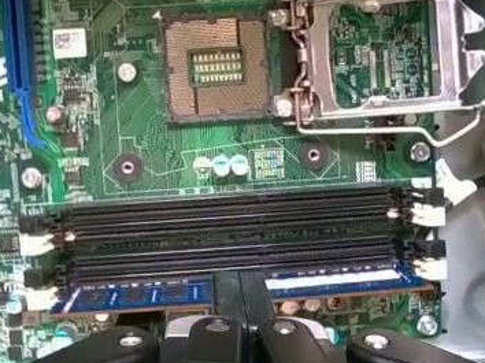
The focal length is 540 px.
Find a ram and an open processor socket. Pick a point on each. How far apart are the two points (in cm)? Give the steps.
Ram: pixel (144, 295), depth: about 20.0 cm
Open processor socket: pixel (221, 65), depth: about 21.4 cm
Gap in the image plane: about 9.2 cm
Depth gap = 21.4 - 20.0 = 1.4 cm
Total distance = sqrt(gap in the image plane^2 + depth gap^2) = sqrt(9.2^2 + 1.4^2) = 9.3 cm
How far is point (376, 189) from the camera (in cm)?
21.3
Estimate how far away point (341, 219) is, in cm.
21.4
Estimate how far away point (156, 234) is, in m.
0.214
